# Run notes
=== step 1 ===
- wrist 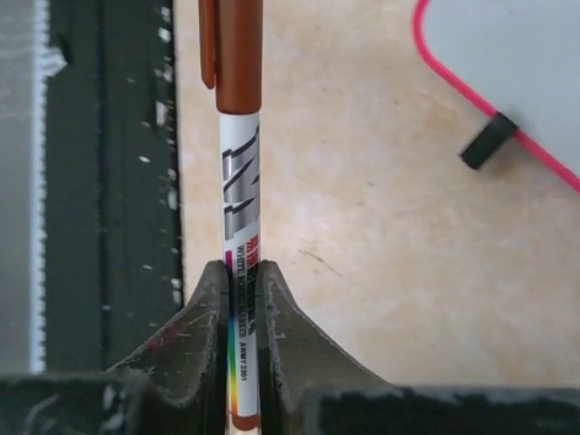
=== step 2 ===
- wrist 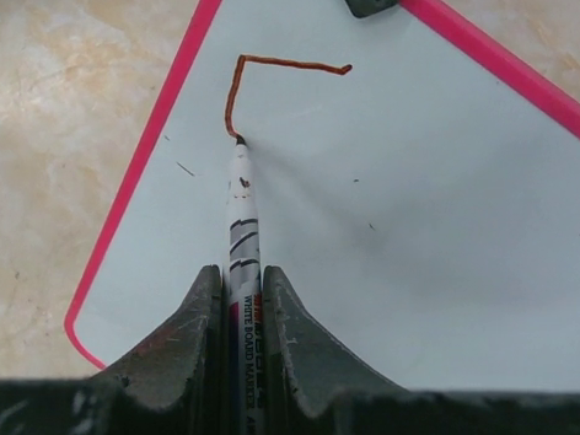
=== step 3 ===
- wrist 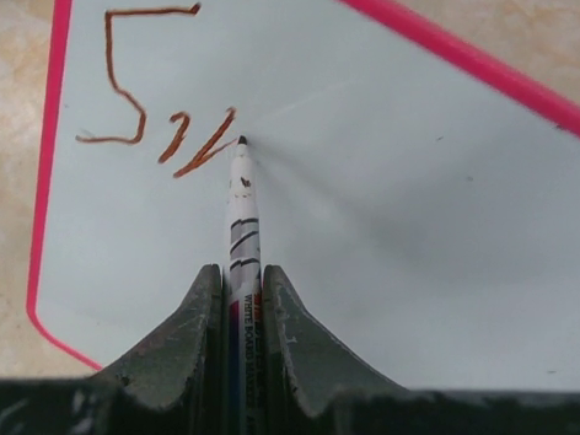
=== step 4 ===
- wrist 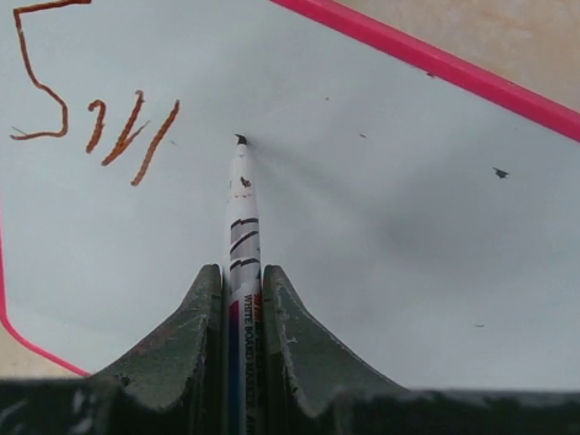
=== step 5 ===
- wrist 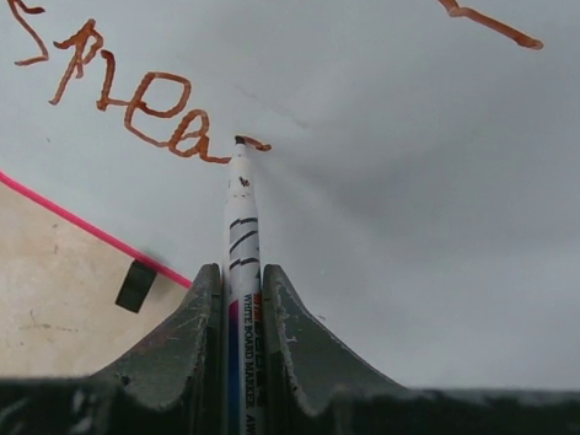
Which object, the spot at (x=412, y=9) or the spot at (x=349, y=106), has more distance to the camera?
spot at (x=349, y=106)
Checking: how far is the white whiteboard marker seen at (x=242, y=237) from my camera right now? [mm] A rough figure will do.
143
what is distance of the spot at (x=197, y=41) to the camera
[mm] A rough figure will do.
160
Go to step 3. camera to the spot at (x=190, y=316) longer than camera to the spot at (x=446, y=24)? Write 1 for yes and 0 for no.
0
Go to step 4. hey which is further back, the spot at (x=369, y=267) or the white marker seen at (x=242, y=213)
spot at (x=369, y=267)
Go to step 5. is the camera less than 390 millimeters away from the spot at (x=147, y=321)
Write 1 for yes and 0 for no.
1
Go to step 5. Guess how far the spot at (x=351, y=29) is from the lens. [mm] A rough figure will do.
140
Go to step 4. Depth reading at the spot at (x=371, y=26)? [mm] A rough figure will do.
147
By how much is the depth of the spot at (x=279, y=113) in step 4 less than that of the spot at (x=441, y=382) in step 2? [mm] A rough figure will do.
42
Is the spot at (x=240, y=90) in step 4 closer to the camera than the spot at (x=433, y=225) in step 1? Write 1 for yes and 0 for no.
1
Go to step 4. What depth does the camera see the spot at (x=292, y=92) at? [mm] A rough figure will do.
168
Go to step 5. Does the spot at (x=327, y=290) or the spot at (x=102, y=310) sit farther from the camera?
spot at (x=102, y=310)
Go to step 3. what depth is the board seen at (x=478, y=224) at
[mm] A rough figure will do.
175
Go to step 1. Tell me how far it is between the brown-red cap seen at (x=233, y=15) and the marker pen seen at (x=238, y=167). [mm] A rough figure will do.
35
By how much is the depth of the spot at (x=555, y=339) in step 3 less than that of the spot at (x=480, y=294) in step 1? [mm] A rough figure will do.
107
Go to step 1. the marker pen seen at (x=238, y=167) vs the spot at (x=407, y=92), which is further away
spot at (x=407, y=92)
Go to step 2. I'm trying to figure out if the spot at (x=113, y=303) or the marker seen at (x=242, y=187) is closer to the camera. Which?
marker seen at (x=242, y=187)
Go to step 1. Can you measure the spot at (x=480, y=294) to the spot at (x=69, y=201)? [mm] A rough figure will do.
295
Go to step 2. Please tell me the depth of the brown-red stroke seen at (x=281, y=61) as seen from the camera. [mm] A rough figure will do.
162
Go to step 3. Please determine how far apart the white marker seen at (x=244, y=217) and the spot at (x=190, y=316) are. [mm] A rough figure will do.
52
